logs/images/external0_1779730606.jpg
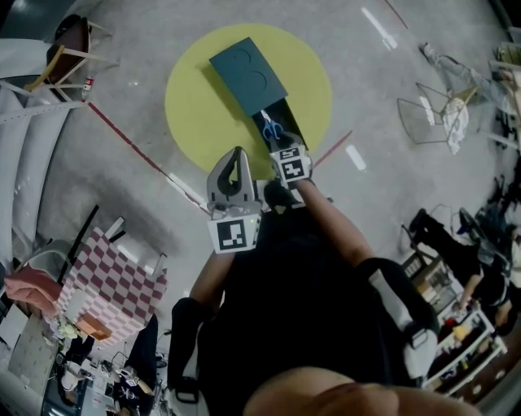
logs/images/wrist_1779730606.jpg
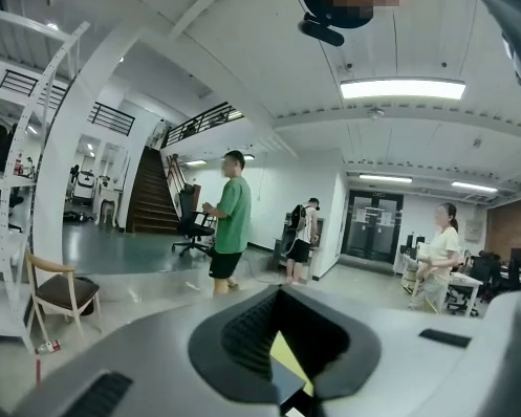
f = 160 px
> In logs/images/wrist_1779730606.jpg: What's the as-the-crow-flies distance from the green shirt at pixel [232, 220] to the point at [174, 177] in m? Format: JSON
{"estimate_m": 3.62}
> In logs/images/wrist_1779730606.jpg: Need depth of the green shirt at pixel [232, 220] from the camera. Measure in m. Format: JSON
{"estimate_m": 1.24}
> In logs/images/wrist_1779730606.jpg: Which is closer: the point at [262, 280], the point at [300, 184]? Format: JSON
{"estimate": "point at [262, 280]"}
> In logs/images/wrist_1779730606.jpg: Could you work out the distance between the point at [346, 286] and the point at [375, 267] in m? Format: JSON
{"estimate_m": 2.21}
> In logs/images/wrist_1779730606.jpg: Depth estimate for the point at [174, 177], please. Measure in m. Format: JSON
{"estimate_m": 4.02}
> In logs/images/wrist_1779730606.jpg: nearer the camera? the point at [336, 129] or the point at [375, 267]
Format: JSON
{"estimate": "point at [336, 129]"}
